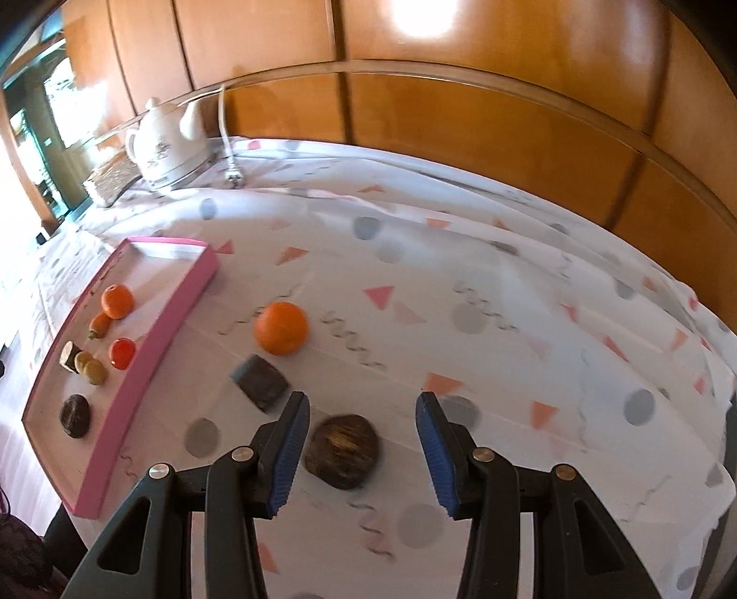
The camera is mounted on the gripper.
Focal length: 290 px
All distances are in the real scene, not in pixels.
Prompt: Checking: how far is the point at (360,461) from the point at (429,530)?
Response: approx. 6.8 centimeters

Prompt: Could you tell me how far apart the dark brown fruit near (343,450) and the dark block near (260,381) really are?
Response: approx. 6.9 centimeters

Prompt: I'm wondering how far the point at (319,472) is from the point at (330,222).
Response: approx. 24.6 centimeters

